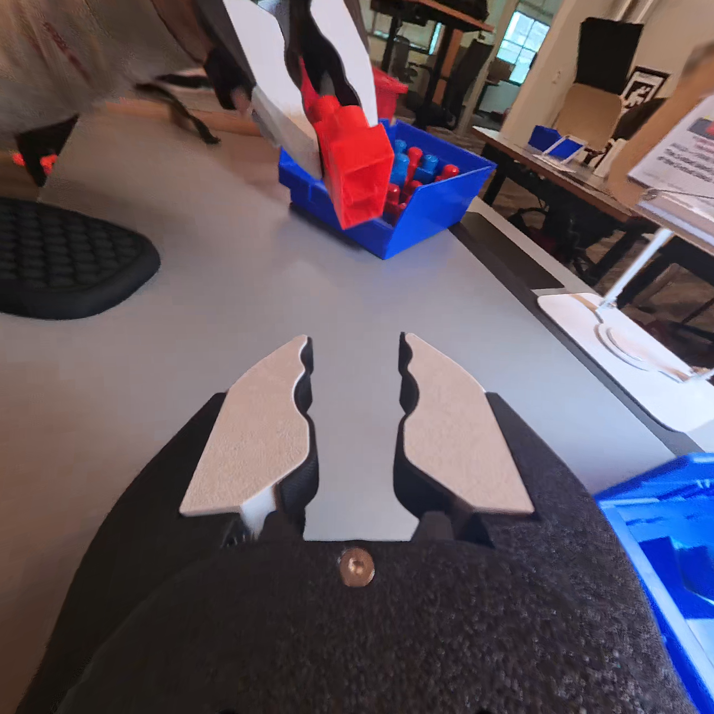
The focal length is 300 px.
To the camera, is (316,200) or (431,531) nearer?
(431,531)

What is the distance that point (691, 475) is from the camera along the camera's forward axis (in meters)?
0.169

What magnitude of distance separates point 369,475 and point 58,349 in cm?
24.4

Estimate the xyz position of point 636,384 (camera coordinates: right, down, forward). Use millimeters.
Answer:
(335, 33, 359)

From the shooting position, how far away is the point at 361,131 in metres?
0.160

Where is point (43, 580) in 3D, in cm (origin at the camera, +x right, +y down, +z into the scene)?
(-14.9, 10.6, 14.2)

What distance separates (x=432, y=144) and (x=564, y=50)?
5.263 m

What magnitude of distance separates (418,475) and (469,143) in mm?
6256

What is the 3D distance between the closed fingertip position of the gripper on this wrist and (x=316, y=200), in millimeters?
343

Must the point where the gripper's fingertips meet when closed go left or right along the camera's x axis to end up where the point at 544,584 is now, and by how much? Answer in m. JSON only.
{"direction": "right", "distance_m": 0.030}

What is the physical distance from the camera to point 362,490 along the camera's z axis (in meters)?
0.206

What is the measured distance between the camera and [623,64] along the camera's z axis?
1338 millimetres

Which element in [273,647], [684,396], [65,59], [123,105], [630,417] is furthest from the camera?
[123,105]

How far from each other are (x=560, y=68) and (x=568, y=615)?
19.522 ft

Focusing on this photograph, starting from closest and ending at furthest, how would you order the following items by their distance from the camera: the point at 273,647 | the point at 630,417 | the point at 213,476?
the point at 273,647 < the point at 213,476 < the point at 630,417

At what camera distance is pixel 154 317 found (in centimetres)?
25.9

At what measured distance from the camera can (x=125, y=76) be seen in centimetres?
23.8

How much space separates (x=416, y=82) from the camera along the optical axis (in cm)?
447.8

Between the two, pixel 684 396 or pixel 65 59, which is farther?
pixel 684 396

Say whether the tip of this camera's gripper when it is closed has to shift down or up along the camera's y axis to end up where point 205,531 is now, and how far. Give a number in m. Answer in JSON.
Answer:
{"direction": "down", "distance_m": 0.042}

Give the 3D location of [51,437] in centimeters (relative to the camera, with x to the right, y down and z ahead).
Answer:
(-18.5, 4.9, 18.1)

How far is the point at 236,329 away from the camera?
272 millimetres

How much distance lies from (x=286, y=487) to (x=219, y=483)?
1.5 centimetres

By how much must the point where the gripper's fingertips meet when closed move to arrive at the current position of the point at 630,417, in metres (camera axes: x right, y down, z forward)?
(0.294, 0.073, 0.178)

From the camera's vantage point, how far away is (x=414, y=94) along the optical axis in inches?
117.79

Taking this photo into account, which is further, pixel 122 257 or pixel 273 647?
pixel 122 257

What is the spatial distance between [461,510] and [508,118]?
5792 mm
